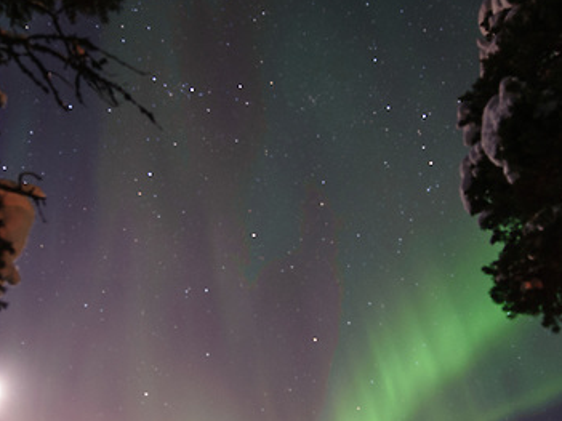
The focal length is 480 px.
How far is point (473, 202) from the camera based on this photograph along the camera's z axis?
9925mm

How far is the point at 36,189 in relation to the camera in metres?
5.49

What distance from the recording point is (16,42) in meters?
5.55

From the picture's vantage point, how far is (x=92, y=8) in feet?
25.2

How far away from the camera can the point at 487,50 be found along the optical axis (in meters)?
10.7

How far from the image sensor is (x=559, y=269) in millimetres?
7858
